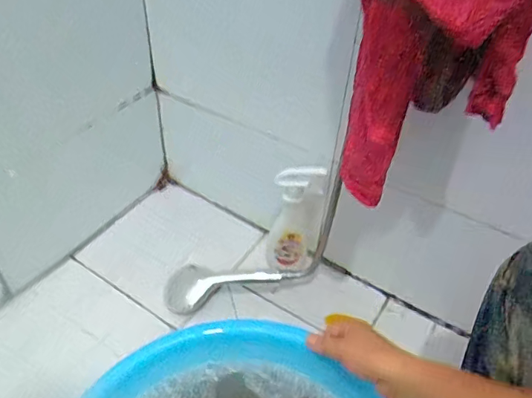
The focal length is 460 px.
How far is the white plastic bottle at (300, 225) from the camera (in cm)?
87.6
